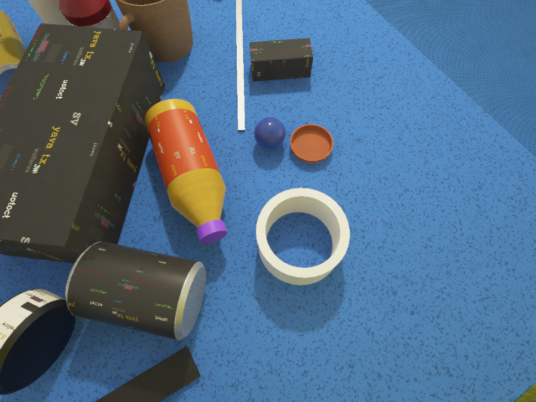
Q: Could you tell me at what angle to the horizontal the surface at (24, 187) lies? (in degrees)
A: ~0°
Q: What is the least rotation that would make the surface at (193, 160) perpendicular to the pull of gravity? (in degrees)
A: ~18°
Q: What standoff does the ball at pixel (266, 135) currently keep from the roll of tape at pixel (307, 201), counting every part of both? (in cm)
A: ~7.3cm
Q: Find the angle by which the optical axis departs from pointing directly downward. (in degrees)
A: ~23°
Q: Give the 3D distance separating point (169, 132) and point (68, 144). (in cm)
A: ~9.9cm
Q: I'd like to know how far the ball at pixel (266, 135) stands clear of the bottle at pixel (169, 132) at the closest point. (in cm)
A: ~5.7cm
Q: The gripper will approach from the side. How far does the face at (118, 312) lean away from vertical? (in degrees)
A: ~46°
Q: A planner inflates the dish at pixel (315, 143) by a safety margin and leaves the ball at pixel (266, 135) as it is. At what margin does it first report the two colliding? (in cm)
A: ~0.8cm
